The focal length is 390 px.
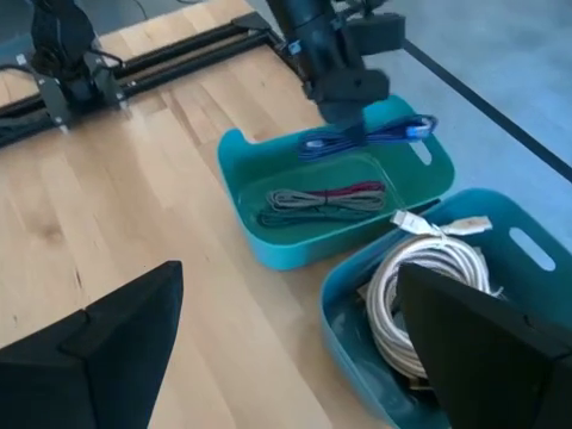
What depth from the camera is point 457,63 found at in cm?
214.0

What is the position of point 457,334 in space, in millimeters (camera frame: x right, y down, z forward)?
(36, 25, 84)

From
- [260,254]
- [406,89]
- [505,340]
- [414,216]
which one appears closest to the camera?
[505,340]

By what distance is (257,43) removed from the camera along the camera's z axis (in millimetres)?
756

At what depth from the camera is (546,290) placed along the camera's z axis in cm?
47.0

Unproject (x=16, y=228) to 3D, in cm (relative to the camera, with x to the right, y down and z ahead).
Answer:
(-39.3, 2.0, 53.4)

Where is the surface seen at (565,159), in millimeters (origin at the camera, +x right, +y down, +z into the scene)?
(1275, -254, 1853)

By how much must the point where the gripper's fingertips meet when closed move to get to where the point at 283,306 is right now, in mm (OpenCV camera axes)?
(-7, 102, 398)

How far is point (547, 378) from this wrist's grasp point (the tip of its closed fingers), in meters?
0.06

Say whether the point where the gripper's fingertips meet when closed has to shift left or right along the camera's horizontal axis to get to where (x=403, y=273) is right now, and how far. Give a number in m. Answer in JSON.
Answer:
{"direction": "right", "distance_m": 0.029}

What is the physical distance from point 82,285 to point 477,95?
6.817ft

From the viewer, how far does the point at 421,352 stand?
9.8cm

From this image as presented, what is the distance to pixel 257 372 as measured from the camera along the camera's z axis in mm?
465

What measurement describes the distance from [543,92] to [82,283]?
234.6 centimetres

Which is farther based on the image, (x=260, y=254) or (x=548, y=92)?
(x=548, y=92)

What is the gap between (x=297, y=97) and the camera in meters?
0.70

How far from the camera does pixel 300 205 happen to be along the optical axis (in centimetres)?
57.5

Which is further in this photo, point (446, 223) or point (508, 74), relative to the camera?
point (508, 74)

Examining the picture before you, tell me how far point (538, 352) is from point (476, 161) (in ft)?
6.40

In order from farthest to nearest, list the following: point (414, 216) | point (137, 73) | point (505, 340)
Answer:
1. point (137, 73)
2. point (414, 216)
3. point (505, 340)

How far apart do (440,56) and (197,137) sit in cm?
195.4

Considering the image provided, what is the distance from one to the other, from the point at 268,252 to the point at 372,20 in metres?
0.27

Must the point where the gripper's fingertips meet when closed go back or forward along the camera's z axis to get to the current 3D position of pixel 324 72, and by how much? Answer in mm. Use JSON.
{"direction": "forward", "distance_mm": 280}

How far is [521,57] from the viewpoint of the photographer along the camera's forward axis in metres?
2.19

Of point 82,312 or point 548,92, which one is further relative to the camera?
point 548,92

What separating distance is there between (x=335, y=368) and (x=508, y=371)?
43.5 cm

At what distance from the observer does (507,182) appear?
1.77 metres
